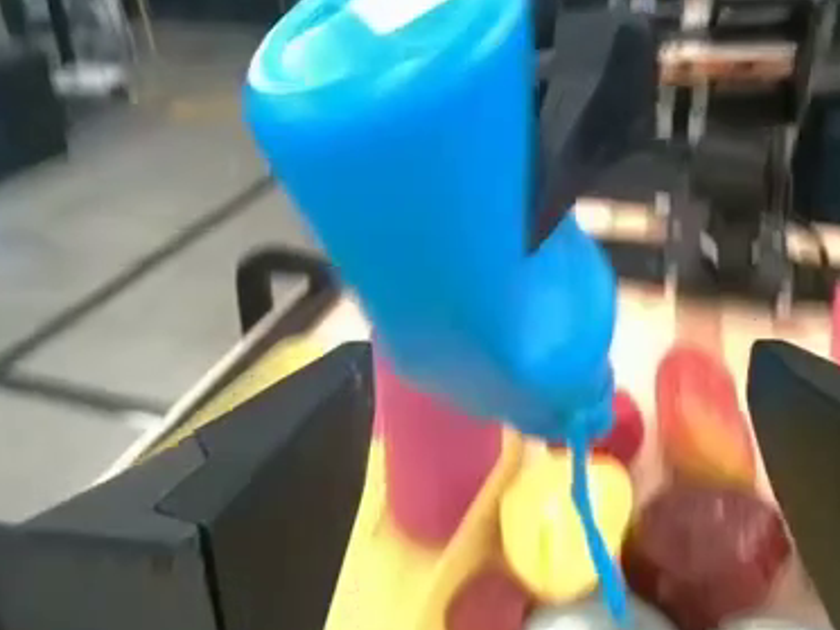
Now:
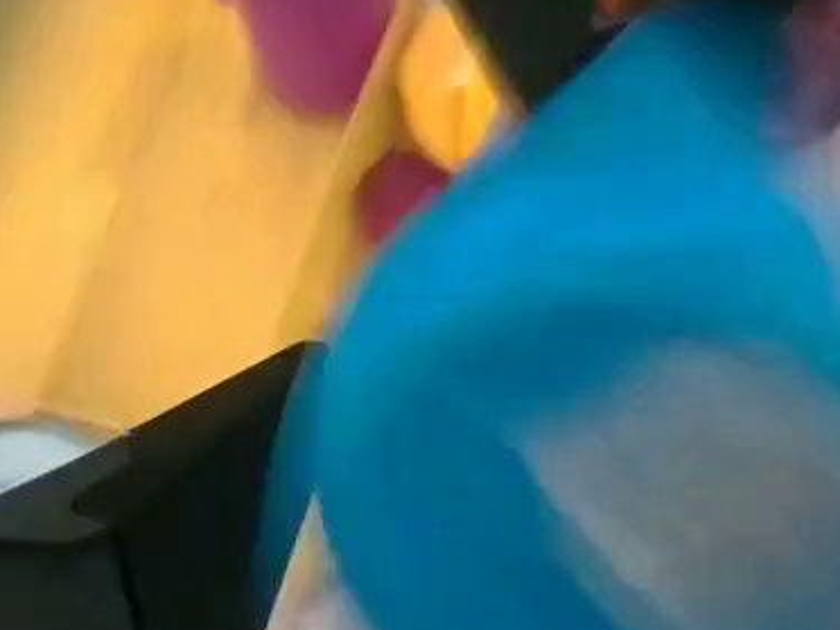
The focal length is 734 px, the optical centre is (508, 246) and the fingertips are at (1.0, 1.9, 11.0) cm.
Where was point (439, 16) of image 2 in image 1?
[537, 463]
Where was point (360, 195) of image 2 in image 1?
[450, 608]
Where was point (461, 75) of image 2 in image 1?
[550, 511]
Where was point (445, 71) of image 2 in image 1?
[538, 507]
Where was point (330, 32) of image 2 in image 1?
[452, 472]
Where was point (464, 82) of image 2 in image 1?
[552, 517]
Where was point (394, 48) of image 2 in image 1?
[496, 488]
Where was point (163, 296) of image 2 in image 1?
out of view
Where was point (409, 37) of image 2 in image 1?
[510, 479]
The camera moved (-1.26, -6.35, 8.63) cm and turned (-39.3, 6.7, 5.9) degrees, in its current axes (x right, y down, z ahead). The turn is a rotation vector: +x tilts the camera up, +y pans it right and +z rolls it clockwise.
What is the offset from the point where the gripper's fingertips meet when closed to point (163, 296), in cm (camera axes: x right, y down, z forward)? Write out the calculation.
In image 1: out of view, so can't triangulate
Estimated depth: about 31.1 cm
Right of the camera = (x - centre x) * depth / focal length = (163 - 508) * 31.1 / 734 = -14.6 cm
Down from the camera = (y - centre y) * depth / focal length = (296 - 246) * 31.1 / 734 = 2.1 cm
Offset = (right, down, depth) - fingertips = (-14.6, 2.1, 31.1) - (1.0, 1.9, 11.0) = (-15.6, 0.2, 20.1) cm
Between the fingers? no
